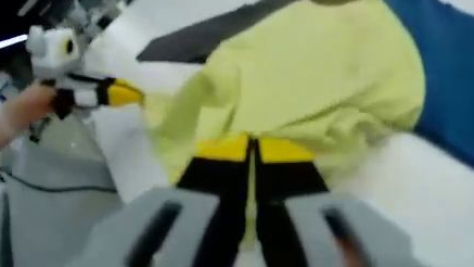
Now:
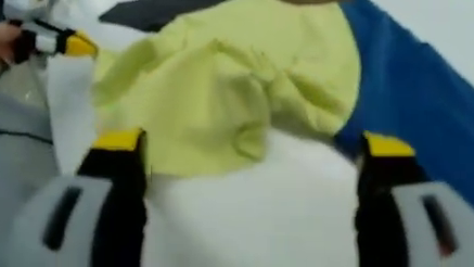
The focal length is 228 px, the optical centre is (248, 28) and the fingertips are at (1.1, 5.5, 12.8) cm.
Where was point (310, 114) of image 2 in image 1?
[386, 110]
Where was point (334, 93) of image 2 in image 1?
[402, 84]
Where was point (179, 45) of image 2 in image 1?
[233, 72]
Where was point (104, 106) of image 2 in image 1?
[168, 150]
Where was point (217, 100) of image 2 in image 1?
[290, 118]
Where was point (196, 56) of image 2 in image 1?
[253, 80]
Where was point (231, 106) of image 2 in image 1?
[307, 121]
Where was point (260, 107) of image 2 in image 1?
[336, 116]
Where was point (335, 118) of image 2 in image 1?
[411, 108]
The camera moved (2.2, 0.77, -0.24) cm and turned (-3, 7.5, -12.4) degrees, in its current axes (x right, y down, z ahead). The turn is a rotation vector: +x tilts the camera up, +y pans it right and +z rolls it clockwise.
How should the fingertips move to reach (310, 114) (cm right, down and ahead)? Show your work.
Same point in image 1: (386, 110)
Lens distortion: too large to triangulate
Depth by eye ~ 16.0 cm
Right of the camera ~ 4.7 cm
Down from the camera ~ 6.5 cm
From the fingertips = (right, down, depth) - fingertips = (4.7, 6.5, 16.0) - (1.1, 5.5, 12.8) = (3.6, 1.0, 3.2) cm
Between the fingers? no
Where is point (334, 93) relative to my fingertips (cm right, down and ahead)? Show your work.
Same point in image 1: (402, 84)
Lens distortion: too large to triangulate
Depth by eye ~ 17.1 cm
Right of the camera ~ 7.0 cm
Down from the camera ~ 5.3 cm
From the fingertips = (right, down, depth) - fingertips = (7.0, 5.3, 17.1) - (1.1, 5.5, 12.8) = (5.9, -0.2, 4.3) cm
Between the fingers? no
